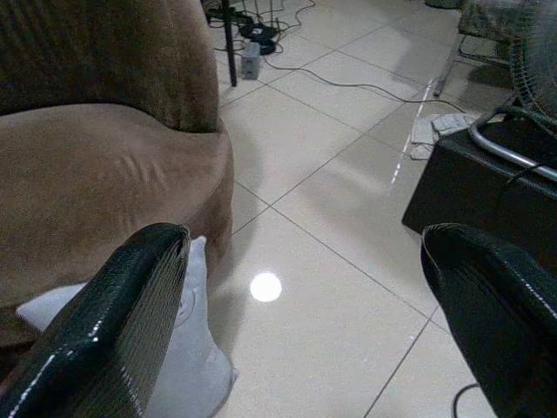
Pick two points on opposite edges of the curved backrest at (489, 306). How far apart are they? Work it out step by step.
True size ~ 3.5 cm
Opposite edges: (489, 235), (489, 401)
Apparent size = 401 - 235 = 166 px
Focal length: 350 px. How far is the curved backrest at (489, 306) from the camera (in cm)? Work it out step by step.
Distance = focal length * true size / apparent size = 350 * 3.5 / 166 = 7.4 cm
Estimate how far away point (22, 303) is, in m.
0.529
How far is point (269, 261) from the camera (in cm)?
97.7
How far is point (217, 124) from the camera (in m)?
0.795
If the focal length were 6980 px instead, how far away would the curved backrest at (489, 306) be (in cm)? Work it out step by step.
Distance = focal length * true size / apparent size = 6980 * 3.5 / 166 = 147.2 cm
